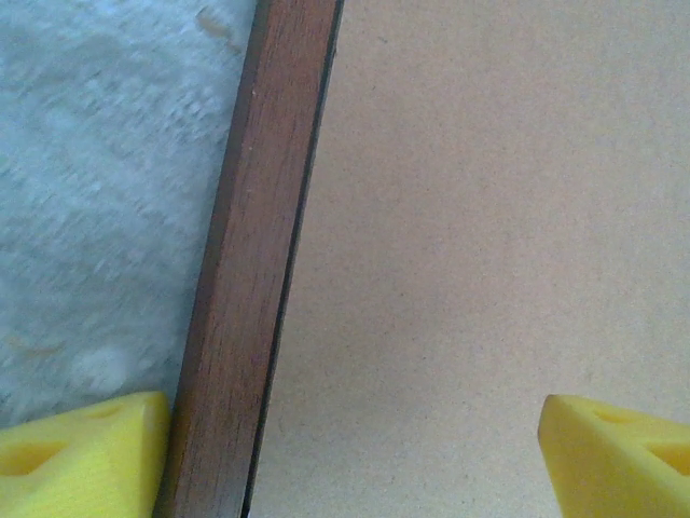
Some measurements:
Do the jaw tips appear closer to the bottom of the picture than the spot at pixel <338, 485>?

no

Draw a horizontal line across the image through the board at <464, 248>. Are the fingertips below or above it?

below

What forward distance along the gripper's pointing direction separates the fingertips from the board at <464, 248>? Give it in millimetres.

about 62 millimeters

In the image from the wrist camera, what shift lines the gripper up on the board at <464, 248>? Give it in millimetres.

right 36 millimeters and up 13 millimeters

